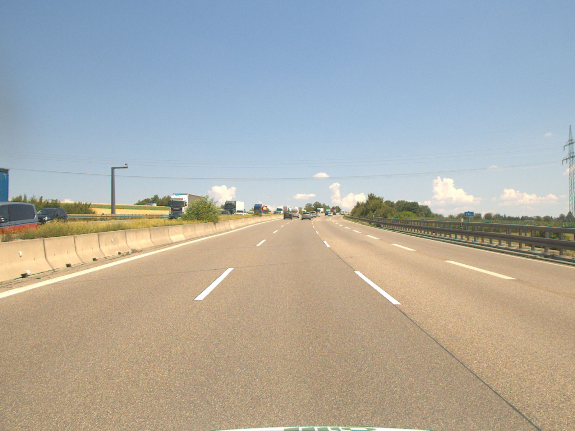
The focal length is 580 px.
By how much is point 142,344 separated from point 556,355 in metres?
4.73

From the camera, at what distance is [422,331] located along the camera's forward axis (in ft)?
25.4

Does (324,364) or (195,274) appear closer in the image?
(324,364)

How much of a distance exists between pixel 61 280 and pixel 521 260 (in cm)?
1520

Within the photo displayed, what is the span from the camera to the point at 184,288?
12090 millimetres

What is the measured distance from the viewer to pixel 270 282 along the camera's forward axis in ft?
42.8

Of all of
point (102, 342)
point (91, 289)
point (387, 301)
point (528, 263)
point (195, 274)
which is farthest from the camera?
point (528, 263)

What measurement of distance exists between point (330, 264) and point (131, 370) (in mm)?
12788

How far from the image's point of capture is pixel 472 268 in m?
17.3

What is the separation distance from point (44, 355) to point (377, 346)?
12.1 feet

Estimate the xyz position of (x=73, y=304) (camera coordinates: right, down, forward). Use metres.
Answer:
(-3.52, 1.40, 9.62)

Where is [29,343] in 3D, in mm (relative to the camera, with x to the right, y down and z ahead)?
(-2991, 1415, 6792)

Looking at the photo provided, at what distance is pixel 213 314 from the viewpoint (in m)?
8.76

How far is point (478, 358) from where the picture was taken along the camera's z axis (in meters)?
6.29

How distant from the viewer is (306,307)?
967 cm

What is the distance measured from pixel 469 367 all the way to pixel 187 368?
2.87 metres

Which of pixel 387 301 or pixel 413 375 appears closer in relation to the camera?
pixel 413 375

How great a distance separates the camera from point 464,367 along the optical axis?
5919 millimetres

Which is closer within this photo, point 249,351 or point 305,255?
point 249,351

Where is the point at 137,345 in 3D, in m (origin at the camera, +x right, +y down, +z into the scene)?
(-1.73, 1.43, 6.73)

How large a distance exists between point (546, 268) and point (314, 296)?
9.94 metres

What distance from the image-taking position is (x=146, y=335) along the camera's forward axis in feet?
24.1

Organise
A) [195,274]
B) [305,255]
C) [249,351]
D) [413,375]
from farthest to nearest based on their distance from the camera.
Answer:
[305,255] > [195,274] > [249,351] > [413,375]
